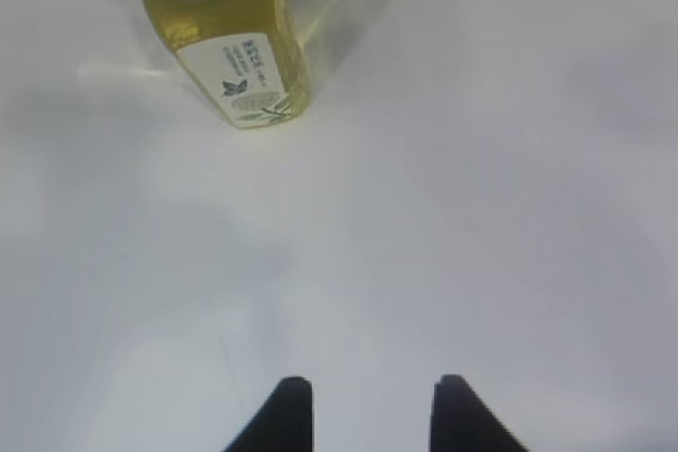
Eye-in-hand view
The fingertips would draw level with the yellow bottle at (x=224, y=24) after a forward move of 20.1 centimeters.
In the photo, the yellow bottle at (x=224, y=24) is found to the left of the gripper.
